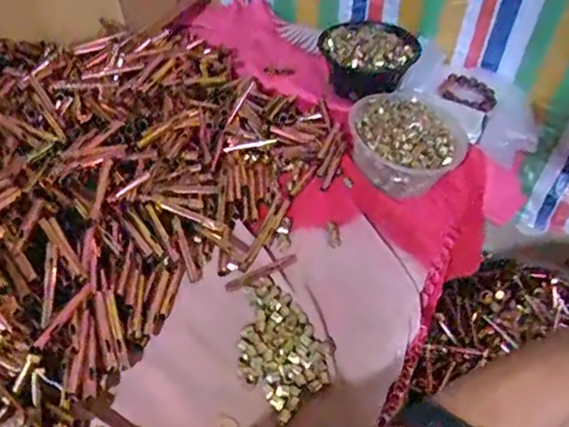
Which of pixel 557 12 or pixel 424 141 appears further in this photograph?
pixel 424 141

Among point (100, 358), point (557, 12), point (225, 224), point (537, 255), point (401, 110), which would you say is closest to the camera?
point (100, 358)

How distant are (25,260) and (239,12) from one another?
2.371ft

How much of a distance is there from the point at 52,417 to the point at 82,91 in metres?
0.442

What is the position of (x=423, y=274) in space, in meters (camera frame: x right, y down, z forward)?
(0.172, 0.075, 0.671)

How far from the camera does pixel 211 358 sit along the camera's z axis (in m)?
0.564

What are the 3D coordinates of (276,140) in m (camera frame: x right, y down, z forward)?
(-0.012, -0.104, 0.775)

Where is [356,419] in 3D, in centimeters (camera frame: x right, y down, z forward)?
(6.9, 19.6, 51.7)

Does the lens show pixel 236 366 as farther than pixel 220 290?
No

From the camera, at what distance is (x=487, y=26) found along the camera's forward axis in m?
0.868

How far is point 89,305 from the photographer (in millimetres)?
547

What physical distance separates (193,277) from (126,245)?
0.086 metres

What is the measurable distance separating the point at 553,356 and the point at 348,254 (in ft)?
1.015

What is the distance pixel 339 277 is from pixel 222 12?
27.02 inches

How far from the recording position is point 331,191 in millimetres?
786

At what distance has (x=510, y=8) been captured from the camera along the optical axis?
745 mm

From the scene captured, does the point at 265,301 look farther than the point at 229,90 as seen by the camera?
No

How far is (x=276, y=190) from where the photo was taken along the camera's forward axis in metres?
0.745

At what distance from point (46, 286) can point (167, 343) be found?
13.4 cm

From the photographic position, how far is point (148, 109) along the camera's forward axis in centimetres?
72.7

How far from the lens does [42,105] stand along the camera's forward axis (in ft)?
2.388

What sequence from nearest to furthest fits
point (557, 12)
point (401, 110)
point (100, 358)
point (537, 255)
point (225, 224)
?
1. point (100, 358)
2. point (557, 12)
3. point (225, 224)
4. point (401, 110)
5. point (537, 255)

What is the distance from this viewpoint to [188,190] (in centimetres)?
69.1
